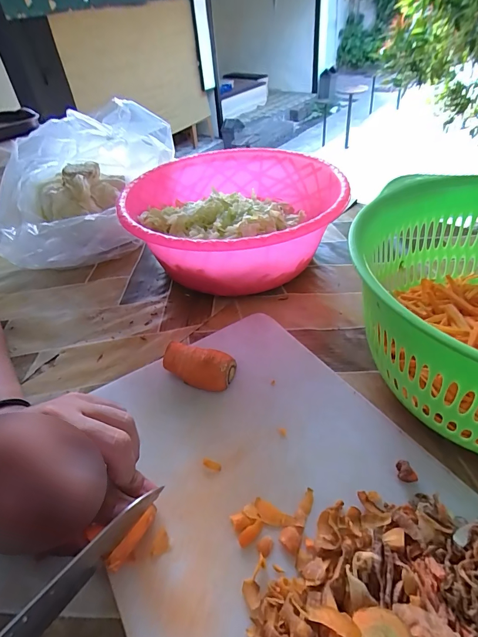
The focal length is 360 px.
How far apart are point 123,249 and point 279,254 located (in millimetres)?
231

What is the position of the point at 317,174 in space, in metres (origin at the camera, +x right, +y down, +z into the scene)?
(0.094, -0.172, 0.430)

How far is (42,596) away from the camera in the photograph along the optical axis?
16.0 cm

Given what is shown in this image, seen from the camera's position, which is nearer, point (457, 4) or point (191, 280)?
point (191, 280)

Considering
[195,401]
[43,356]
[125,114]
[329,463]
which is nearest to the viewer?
[329,463]

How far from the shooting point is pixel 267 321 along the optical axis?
1.131 ft

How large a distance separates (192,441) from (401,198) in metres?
0.24

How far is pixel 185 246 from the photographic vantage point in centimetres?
30.7

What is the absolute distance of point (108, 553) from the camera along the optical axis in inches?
7.66

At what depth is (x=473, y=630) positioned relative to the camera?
0.16 metres

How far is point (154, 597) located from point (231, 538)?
48 millimetres

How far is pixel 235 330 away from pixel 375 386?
0.13 m

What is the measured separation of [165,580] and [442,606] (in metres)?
0.14

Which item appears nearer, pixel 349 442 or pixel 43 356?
pixel 349 442

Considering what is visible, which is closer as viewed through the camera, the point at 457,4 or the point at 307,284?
the point at 307,284

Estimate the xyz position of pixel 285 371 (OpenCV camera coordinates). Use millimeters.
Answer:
(38, 44, 297)

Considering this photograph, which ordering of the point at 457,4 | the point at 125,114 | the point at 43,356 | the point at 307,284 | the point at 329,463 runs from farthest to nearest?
the point at 457,4
the point at 125,114
the point at 307,284
the point at 43,356
the point at 329,463

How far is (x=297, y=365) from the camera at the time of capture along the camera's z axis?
30.1cm

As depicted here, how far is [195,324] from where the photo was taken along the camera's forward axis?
35.8 cm

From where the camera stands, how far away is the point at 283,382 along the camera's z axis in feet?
0.95

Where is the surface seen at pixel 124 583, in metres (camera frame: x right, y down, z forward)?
(-0.062, 0.143, 0.194)

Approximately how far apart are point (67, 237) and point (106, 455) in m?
0.29

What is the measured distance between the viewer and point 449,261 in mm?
317
